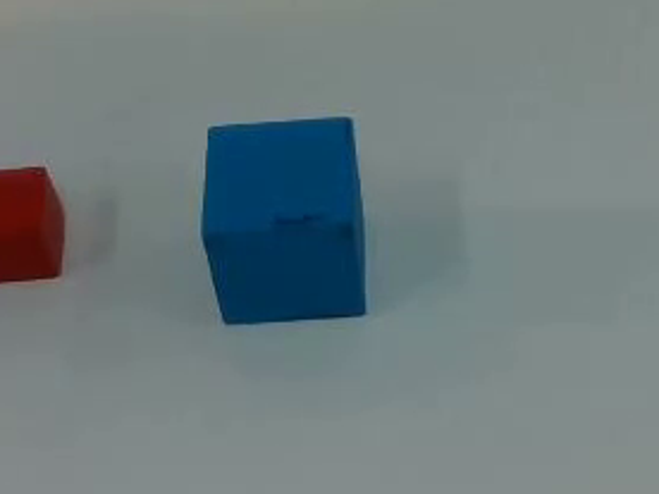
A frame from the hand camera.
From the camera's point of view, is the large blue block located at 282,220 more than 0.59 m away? no
